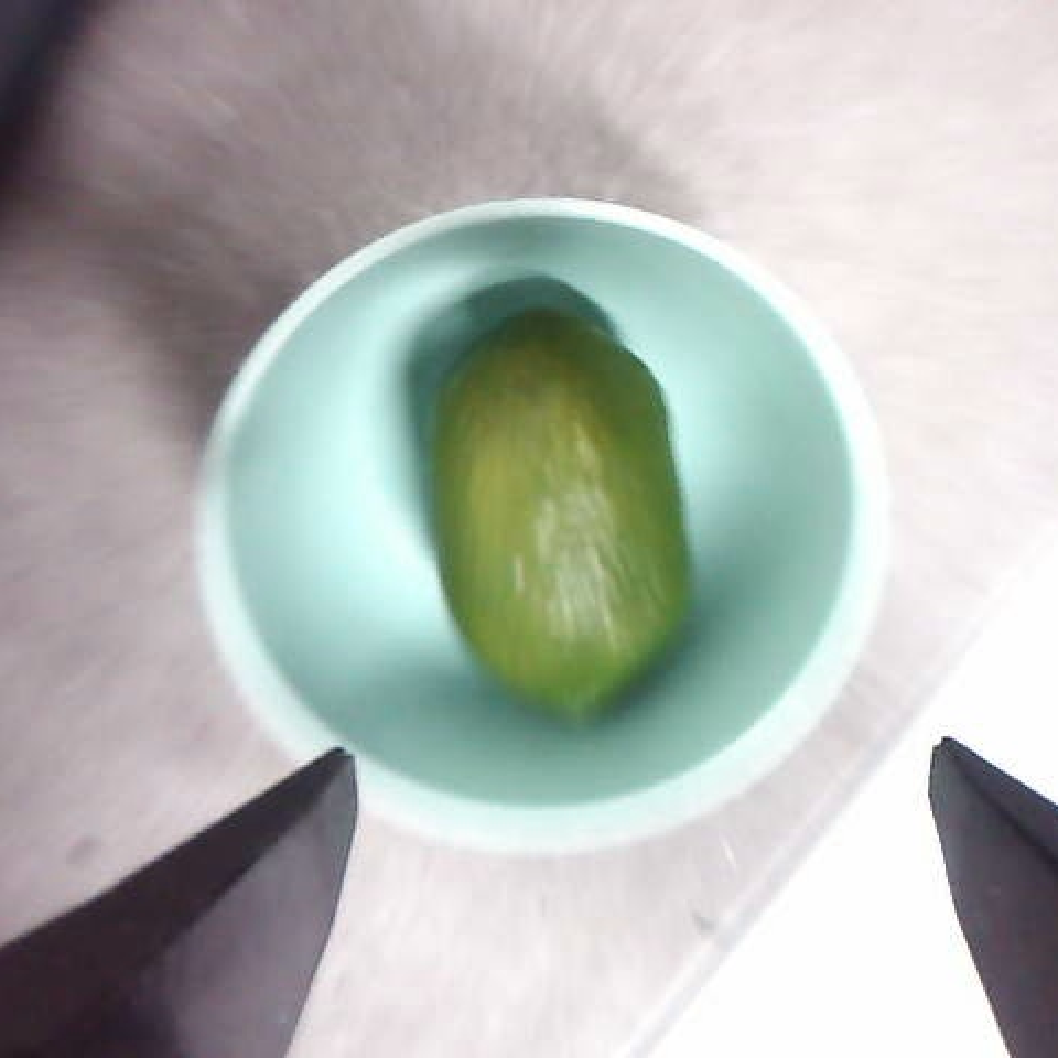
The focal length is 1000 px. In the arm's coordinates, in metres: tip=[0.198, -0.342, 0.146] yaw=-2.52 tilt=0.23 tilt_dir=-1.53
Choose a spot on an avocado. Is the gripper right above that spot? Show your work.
Avocado: at (560, 514)
Going straight down, the gripper lands at: (605, 622)
Gap right in the picture ≈ -0.009 m
Gap up in the picture ≈ 0.022 m
Picture right, in the arm's axes = (cos(yaw), sin(yaw)) = (cos(-2.52), sin(-2.52)) = (-0.813, -0.582)
Picture up, in the arm's axes = (-sin(yaw), cos(yaw)) = (0.582, -0.813)
Move = gap right · picture right + gap up · picture up = -0.009 · (-0.813, -0.582) + 0.022 · (0.582, -0.813) = (0.020, -0.013) m
New position = tip + move = (0.198, -0.342) + (0.020, -0.013) = (0.218, -0.355) m
Distance to move = √(0.020² + (-0.013)²) = 0.024 m
Lined up (within 0.02 m)? 0.024 ≥ 0.02, so no
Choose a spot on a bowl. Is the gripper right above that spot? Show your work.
Bowl: at (289, 554)
Going straight down, the gripper lands at: (605, 622)
Gap right in the picture ≈ -0.060 m
Gap up in the picture ≈ 0.014 m
Picture right, in the arm's axes = (cos(yaw), sin(yaw)) = (cos(-2.52), sin(-2.52)) = (-0.813, -0.582)
Picture up, in the arm's axes = (-sin(yaw), cos(yaw)) = (0.582, -0.813)
Move = gap right · picture right + gap up · picture up = -0.060 · (-0.813, -0.582) + 0.014 · (0.582, -0.813) = (0.057, 0.024) m
New position = tip + move = (0.198, -0.342) + (0.057, 0.024) = (0.255, -0.318) m
Distance to move = √(0.057² + 0.024²) = 0.062 m
Lined up (within 0.02 m)? 0.062 ≥ 0.02, so no
